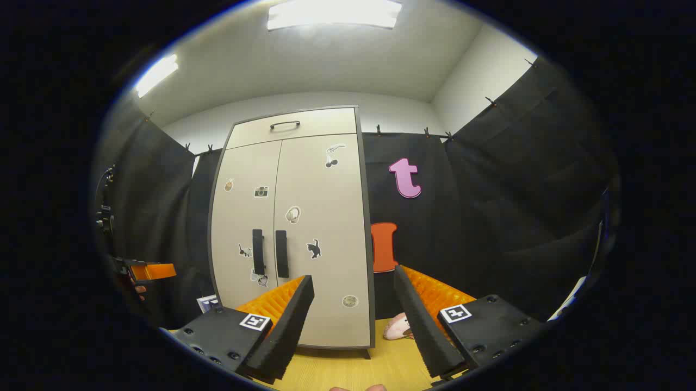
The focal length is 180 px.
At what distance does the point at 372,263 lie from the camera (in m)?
0.429

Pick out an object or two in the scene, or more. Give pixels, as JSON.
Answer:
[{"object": "possibly pink shoe", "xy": [398, 327]}]

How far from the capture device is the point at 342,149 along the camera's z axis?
0.534 metres

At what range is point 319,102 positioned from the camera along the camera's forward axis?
6.149ft

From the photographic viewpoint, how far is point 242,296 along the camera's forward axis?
0.401m

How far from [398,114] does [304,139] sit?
1868 millimetres

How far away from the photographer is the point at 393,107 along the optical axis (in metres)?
1.956

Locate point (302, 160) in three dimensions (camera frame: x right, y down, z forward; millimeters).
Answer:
(-149, -142, 525)

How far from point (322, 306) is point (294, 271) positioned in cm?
13.9

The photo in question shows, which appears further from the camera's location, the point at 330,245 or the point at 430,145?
the point at 430,145

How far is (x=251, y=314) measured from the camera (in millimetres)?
65

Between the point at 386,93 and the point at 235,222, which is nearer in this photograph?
the point at 235,222

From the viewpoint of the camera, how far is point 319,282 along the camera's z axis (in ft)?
1.370

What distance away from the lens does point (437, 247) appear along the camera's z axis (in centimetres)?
86.5

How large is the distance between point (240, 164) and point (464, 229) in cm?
118.1

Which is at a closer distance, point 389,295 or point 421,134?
point 389,295

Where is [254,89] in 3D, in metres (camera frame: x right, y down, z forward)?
(-1.317, -1.735, 1.673)

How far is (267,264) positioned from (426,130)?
1344 mm
